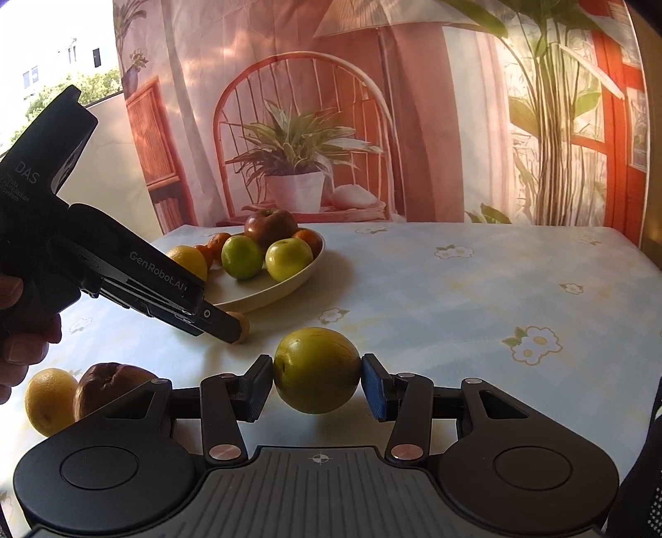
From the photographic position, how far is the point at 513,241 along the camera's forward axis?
1.015 ft

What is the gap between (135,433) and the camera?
0.06m

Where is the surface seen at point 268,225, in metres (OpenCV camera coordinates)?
(-0.054, -0.071, 0.338)

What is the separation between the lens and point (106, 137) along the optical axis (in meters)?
0.79

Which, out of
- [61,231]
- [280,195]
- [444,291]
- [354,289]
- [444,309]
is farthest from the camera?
[280,195]

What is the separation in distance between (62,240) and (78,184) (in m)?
1.05

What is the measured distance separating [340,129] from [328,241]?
0.24 meters

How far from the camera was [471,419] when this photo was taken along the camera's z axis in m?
0.07

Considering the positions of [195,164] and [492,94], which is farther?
[195,164]

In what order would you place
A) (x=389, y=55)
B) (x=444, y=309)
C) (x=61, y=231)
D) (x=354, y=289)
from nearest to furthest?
(x=61, y=231) → (x=444, y=309) → (x=354, y=289) → (x=389, y=55)

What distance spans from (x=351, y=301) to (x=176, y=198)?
0.68 m

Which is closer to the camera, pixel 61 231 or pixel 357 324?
pixel 61 231

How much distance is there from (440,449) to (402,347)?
90 mm

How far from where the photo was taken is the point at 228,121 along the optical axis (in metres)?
0.57

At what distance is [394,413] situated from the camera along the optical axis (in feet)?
0.30

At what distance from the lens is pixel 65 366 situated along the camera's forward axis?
0.811 feet

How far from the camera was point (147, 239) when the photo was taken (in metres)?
1.01

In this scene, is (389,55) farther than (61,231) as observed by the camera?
Yes

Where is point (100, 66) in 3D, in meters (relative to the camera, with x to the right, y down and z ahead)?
(-3.851, -3.955, 3.359)

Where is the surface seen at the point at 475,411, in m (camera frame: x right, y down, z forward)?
(0.041, 0.032, 0.068)

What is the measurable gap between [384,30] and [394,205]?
32.2 cm

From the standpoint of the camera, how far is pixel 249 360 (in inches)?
8.67

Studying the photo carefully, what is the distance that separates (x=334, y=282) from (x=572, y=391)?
0.752 feet
